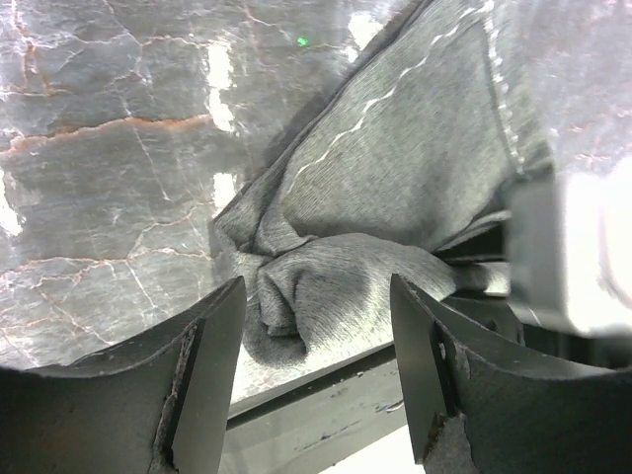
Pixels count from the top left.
Query: Tell me how far into the scene pixel (126, 42) sits, measured from the camera. Tell me briefly.
Result: Maybe 13.0 cm.
Query: Is pixel (130, 218) nearer the camera than pixel (495, 378), or is it the reverse? Tell me briefly.
Result: Looks like pixel (495, 378).
Query: Tell me the distance between the camera and pixel (482, 138). Answer in a sentence.
Result: The depth is 24.9 cm.
